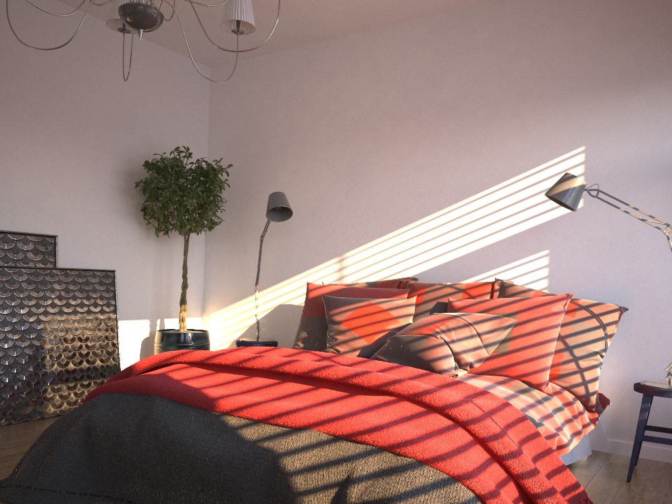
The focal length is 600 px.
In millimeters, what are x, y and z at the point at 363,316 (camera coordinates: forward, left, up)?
(3653, -166, -396)

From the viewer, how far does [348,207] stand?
15.4ft

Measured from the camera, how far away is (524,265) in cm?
390

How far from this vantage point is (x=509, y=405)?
2.29m

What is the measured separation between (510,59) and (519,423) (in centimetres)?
270

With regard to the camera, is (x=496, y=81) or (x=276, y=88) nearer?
(x=496, y=81)

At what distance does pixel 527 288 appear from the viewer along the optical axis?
366 cm

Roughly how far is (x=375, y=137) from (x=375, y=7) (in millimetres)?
893

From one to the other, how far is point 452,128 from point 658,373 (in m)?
2.06

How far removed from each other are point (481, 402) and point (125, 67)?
158 inches

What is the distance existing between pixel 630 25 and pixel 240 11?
2.38m

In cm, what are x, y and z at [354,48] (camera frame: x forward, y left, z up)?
(475, -14, 157)

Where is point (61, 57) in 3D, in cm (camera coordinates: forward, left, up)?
(439, 197, 139)

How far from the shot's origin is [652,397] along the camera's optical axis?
318 centimetres

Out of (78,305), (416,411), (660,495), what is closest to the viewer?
(416,411)

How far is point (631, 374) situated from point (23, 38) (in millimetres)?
4487

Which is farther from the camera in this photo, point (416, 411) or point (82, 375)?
point (82, 375)

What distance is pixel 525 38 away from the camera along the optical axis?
4003mm

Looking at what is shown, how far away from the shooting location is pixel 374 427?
6.36 feet

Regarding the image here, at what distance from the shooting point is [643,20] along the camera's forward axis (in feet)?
11.9

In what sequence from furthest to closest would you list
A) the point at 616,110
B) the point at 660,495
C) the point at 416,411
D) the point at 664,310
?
1. the point at 616,110
2. the point at 664,310
3. the point at 660,495
4. the point at 416,411

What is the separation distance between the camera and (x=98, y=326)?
14.3ft

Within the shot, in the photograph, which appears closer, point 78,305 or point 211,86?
point 78,305
